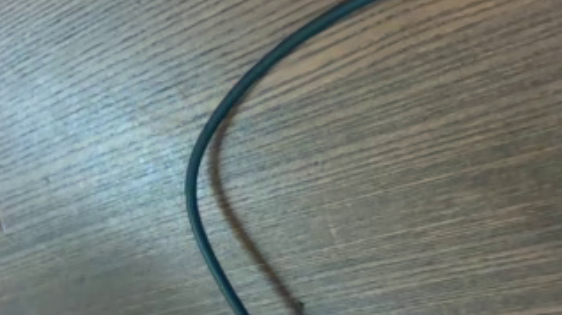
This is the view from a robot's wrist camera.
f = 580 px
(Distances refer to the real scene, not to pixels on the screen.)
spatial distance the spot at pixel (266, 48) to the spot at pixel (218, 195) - 2 in
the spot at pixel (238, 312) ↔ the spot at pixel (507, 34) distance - 5 in
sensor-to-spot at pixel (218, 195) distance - 8 in
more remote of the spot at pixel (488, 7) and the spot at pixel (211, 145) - the spot at pixel (211, 145)
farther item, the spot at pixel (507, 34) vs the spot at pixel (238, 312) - the spot at pixel (238, 312)
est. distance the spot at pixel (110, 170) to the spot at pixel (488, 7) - 6 in
